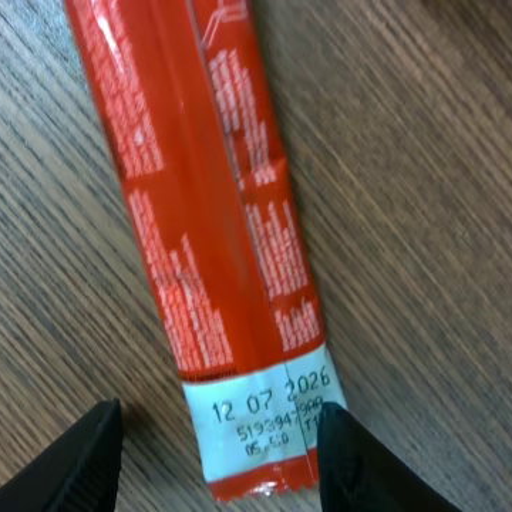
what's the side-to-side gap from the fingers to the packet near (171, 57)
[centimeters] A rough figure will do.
left 1 cm
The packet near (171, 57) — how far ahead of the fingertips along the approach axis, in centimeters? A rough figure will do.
approximately 2 cm
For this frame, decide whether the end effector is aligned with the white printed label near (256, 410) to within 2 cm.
yep
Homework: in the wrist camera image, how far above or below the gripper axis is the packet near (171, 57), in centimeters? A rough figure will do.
up 7 cm
